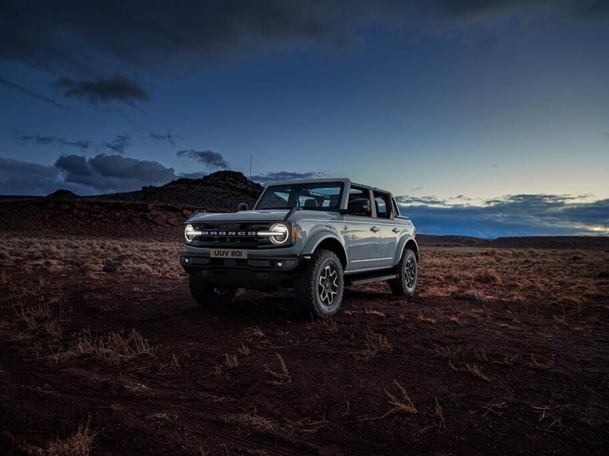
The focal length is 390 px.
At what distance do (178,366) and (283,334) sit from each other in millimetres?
1476

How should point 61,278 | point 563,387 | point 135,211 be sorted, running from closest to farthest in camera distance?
point 563,387
point 61,278
point 135,211

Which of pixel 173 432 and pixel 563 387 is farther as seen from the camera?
pixel 563 387

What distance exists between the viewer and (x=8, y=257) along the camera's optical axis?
13.3 meters

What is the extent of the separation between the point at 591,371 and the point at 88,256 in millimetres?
16509

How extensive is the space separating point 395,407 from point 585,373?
213cm

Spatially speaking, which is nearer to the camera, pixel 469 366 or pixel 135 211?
pixel 469 366

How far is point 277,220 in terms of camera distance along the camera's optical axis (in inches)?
210

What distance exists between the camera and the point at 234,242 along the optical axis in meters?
5.63

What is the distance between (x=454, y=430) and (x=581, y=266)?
1819 centimetres

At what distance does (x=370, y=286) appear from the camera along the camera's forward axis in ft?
33.9

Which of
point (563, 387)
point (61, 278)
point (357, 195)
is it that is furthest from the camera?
point (61, 278)

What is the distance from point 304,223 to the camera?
5.55m

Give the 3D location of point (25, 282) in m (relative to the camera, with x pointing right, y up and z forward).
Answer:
(-6.71, -1.30, 9.23)

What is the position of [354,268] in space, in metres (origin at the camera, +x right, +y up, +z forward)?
(0.85, -0.70, 6.74)

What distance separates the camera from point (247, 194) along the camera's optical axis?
57.6 metres

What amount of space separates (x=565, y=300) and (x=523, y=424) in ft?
20.5

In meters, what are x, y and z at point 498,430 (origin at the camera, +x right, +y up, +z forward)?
(1.43, -1.50, 2.94)

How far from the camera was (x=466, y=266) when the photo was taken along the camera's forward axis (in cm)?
1751

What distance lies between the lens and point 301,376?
152 inches

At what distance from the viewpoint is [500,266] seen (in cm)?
1768

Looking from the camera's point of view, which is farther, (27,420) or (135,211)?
(135,211)

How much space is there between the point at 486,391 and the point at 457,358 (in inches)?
31.3
